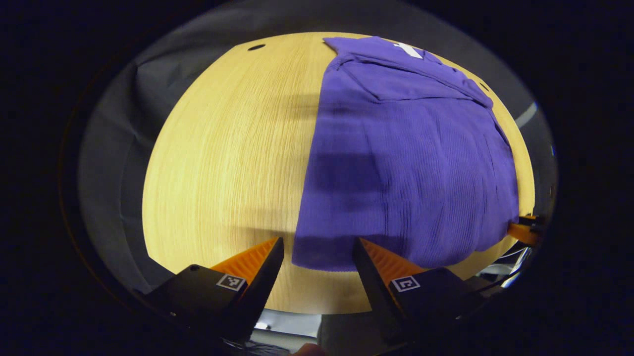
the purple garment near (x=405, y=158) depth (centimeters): 14.8
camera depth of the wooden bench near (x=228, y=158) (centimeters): 17.3
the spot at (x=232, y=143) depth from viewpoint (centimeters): 17.8
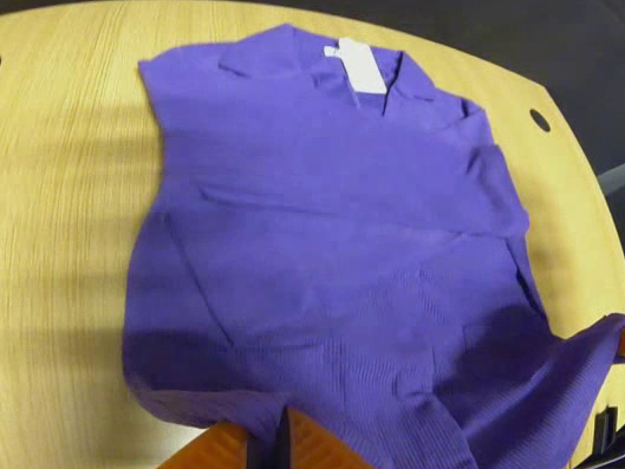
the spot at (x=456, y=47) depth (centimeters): 57.7
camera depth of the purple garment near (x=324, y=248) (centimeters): 30.9
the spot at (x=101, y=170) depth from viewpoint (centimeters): 29.0
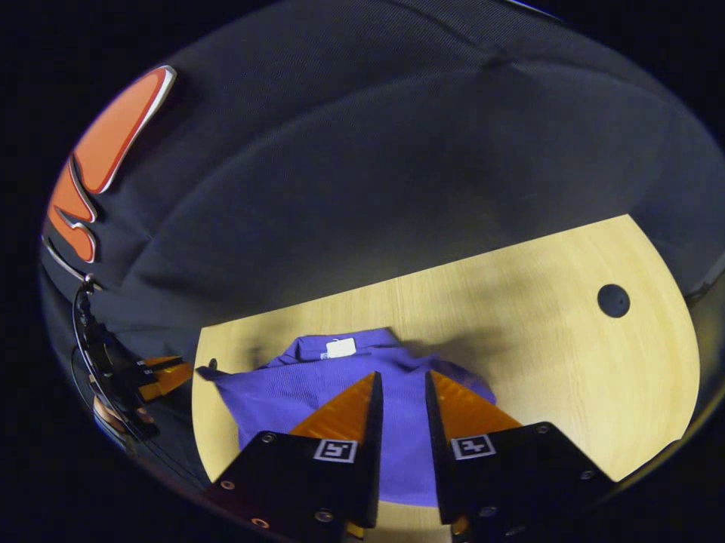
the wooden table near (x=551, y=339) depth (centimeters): 22.7
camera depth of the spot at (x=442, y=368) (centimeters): 26.8
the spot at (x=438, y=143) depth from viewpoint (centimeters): 15.4
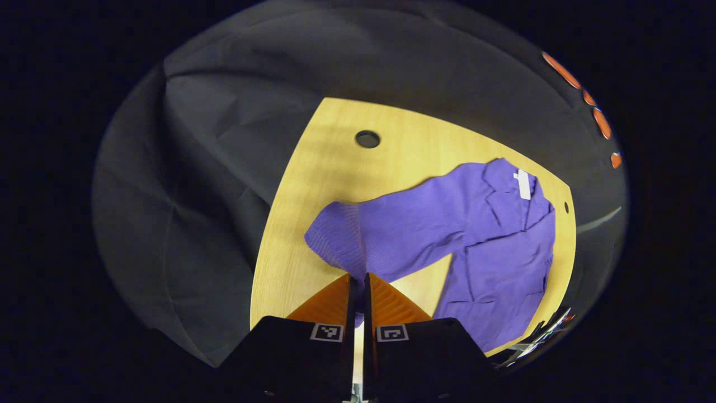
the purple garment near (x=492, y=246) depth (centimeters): 28.4
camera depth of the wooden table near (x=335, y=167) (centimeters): 33.5
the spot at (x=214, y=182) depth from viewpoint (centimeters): 46.4
